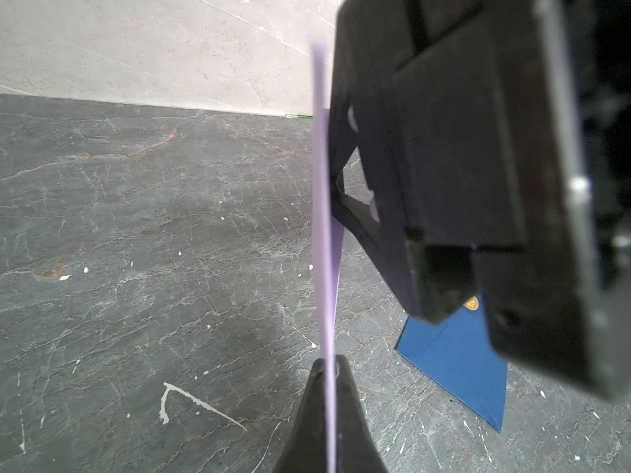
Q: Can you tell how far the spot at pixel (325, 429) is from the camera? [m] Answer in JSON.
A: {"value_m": 0.068}
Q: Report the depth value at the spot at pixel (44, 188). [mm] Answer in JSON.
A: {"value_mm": 288}
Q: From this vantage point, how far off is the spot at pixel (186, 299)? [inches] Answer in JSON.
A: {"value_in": 9.8}
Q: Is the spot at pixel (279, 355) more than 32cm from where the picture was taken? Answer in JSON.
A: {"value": false}
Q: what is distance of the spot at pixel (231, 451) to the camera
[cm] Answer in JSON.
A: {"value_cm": 19.4}
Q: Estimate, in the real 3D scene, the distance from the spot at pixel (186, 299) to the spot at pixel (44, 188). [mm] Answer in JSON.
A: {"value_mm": 194}
